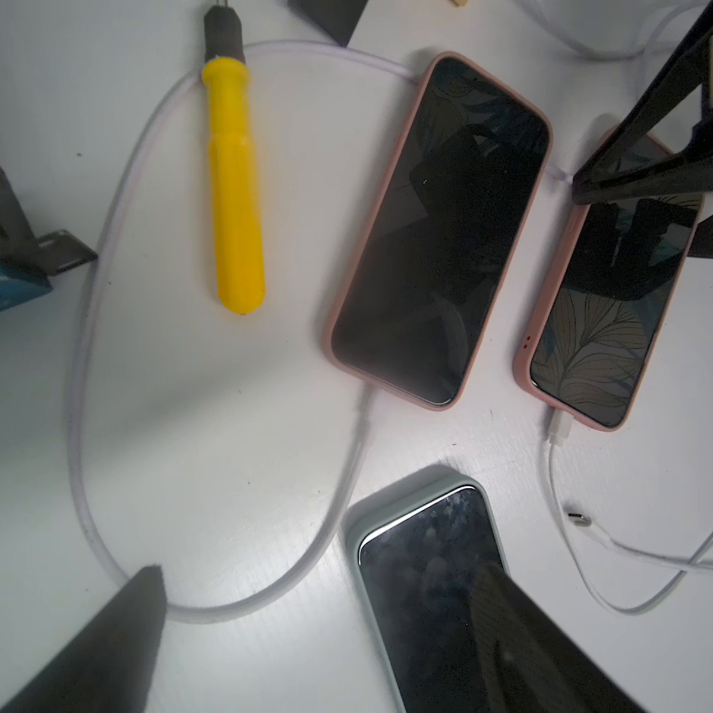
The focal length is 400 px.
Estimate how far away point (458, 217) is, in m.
0.189
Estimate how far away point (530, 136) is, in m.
0.198
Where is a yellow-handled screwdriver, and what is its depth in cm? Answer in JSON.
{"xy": [235, 185], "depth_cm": 15.9}
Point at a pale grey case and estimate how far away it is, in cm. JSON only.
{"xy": [426, 593], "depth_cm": 18.9}
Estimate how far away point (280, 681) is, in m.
0.181
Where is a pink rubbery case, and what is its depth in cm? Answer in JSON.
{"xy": [438, 229], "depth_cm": 18.6}
